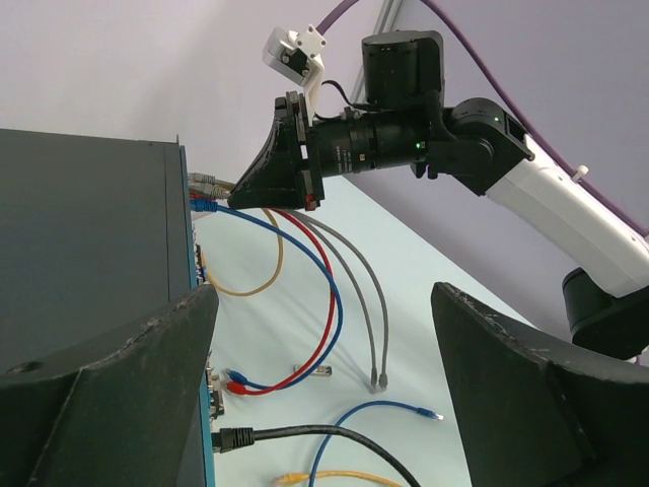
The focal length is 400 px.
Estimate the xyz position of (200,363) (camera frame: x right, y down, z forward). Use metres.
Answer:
(-0.042, 0.039, 0.131)

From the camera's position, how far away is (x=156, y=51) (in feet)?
1.642

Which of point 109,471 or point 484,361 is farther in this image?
point 484,361

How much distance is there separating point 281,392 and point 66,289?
0.383 m

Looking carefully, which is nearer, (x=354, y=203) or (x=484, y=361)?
(x=484, y=361)

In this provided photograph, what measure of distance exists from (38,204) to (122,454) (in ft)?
0.998

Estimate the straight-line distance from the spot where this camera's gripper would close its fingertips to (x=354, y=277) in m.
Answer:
0.647

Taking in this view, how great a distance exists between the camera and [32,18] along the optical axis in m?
0.383

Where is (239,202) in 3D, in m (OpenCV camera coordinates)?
(-0.090, -0.045, 0.406)

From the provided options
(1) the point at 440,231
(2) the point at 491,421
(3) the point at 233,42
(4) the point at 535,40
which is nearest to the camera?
(2) the point at 491,421

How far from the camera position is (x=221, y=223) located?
0.789 m

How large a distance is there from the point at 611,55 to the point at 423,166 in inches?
19.37

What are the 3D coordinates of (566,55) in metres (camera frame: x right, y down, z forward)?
(0.406, -0.326, 0.669)

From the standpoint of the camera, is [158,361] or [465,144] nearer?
[158,361]

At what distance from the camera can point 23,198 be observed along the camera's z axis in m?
0.310

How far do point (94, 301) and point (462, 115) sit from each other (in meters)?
0.335

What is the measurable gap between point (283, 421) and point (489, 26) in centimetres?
76.3

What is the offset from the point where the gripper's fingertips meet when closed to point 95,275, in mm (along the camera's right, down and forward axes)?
(-164, 3, 131)

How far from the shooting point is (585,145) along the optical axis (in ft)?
2.306

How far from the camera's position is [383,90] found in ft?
1.139

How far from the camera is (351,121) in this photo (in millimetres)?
361

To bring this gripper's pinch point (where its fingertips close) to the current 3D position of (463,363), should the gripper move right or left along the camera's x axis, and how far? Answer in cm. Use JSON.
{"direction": "right", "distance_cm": 4.2}

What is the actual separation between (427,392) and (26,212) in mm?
597

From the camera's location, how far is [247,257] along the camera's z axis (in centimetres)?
74.9

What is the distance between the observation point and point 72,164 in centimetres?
35.1

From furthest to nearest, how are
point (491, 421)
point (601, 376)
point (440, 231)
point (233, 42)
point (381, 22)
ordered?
point (440, 231) > point (381, 22) > point (233, 42) > point (491, 421) > point (601, 376)

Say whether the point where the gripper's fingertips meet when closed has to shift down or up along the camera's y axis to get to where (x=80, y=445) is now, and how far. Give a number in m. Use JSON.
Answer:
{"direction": "down", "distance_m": 0.017}
